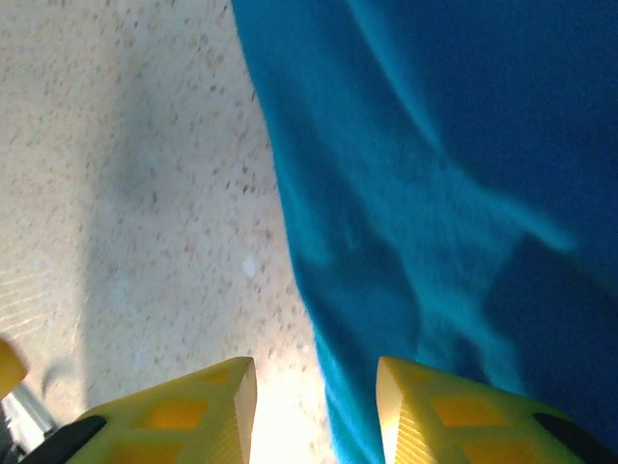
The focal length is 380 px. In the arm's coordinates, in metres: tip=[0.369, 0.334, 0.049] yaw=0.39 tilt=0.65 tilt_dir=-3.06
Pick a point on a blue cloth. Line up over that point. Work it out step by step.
Blue cloth: pixel (442, 132)
Where the gripper would land: (355, 342)
Error right in the image: about 0.019 m
Error up in the image: about 0.058 m
Image right, in the arm's axes = (cos(yaw), sin(yaw)) = (cos(0.39), sin(0.39)) = (0.925, 0.380)
Image up, in the arm's axes = (-sin(yaw), cos(yaw)) = (-0.380, 0.925)
Move = error right * image right + error up * image up = 0.019 * (0.925, 0.380) + 0.058 * (-0.380, 0.925) = (-0.004, 0.061) m
Target = tip + move = (0.369, 0.334) + (-0.004, 0.061) = (0.365, 0.395) m
Distance to move = sqrt((-0.004)^2 + 0.061^2) = 0.061 m
Lined up before moving (within 0.02 m)? 0.061 >= 0.02, so no
